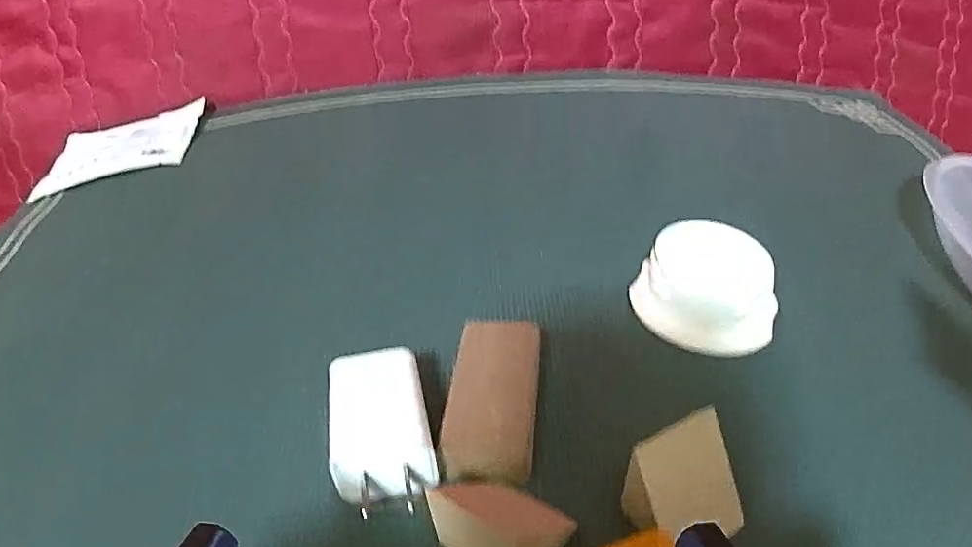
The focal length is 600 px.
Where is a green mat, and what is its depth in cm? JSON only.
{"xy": [360, 223], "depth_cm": 29.7}
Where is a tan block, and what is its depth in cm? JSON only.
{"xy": [686, 472], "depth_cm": 15.4}
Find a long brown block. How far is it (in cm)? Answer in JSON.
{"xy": [491, 399], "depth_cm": 18.6}
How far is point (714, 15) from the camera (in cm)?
43.7
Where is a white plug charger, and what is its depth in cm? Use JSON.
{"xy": [379, 428], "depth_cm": 17.2}
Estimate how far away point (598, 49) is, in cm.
46.0
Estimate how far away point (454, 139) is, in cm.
36.6
